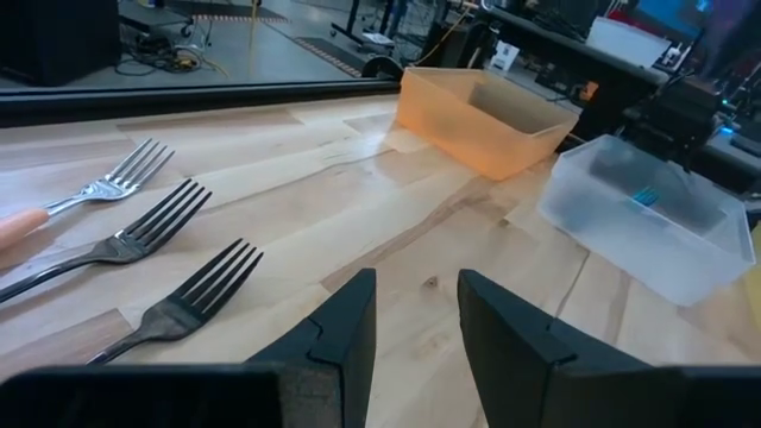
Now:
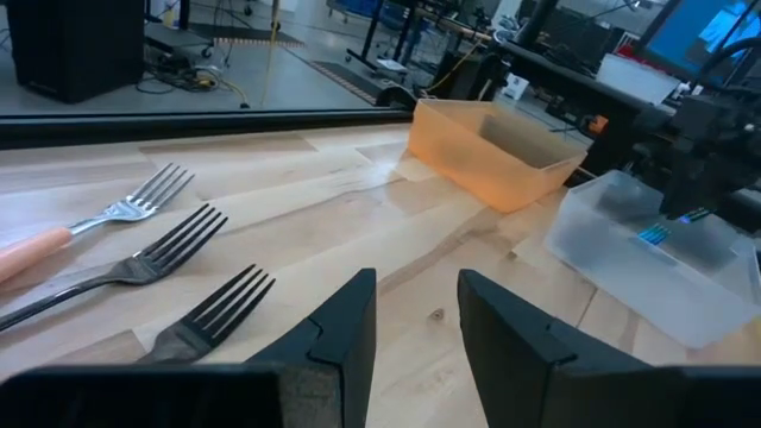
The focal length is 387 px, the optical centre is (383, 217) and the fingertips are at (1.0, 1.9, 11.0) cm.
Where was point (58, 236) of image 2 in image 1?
[33, 217]
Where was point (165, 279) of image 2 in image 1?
[150, 258]
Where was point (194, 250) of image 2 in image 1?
[178, 227]
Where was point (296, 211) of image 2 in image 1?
[284, 184]
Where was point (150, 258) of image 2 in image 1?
[133, 237]
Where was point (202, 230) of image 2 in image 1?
[185, 206]
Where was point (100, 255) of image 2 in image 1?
[80, 234]
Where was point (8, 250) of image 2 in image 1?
out of view
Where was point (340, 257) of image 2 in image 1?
[331, 229]
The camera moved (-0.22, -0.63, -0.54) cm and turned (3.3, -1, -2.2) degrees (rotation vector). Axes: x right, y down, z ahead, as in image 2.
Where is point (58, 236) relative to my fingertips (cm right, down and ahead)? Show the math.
Match in image 1: (33, 217)
Lens distortion: small
Without the rotation = (33, 217) rotated by (-3.3, 1, 2.2) degrees = (45, 226)
Disparity in x = 45 - 58 = -13 px
Pixels from centre = 45 - 383 = -338 px
Depth = (focal length · move right - pixels from centre · move ahead) / disparity = (387 · (-0.22) - (-338) · (-0.54)) / (-13) = (-85.14 - 182.52) / (-13) = -267.66 / (-13) = 20.6 cm
Right of the camera ≈ -17.6 cm
Down from the camera ≈ 1.1 cm
From the fingertips = (right, down, depth) - fingertips = (-17.6, 1.1, 20.6) - (1.0, 1.9, 11.0) = (-18.6, -0.8, 9.6) cm
Between the fingers? no
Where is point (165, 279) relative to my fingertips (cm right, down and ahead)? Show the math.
Match in image 1: (150, 258)
Lens distortion: small
Without the rotation = (150, 258) rotated by (-3.3, 1, 2.2) degrees = (156, 271)
Disparity in x = 156 - 165 = -9 px, too small to triangulate
Depth by eye ≈ 22.3 cm
Right of the camera = (x - centre x) · depth / focal length = (165 - 383) · 22.3 / 387 = -12.6 cm
Down from the camera = (y - centre y) · depth / focal length = (279 - 217) · 22.3 / 387 = 3.6 cm
From the fingertips = (right, down, depth) - fingertips = (-12.6, 3.6, 22.3) - (1.0, 1.9, 11.0) = (-13.6, 1.7, 11.3) cm
Between the fingers? no
